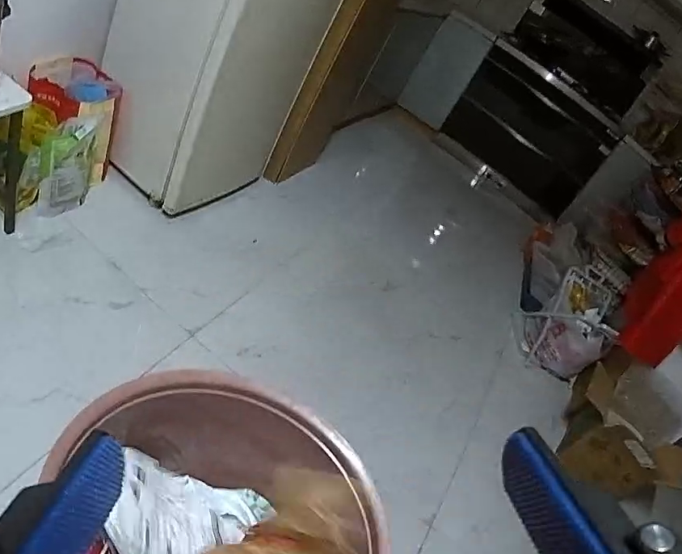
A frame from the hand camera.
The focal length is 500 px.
The fridge @ <283, 1> is how far from the camera (feet)? No need to be exact.
4 ft
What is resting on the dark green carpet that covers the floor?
The floor is pale tile, not green carpet.
Could you estimate how far pixel <422, 138> is from the camera (feet)? No need to be exact.
10 ft
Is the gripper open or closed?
The gripper is open.
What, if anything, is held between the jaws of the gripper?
Nothing.
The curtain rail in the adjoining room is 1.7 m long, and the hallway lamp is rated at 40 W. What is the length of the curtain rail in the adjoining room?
The curtain rail in the adjoining room is 1.7 m long.
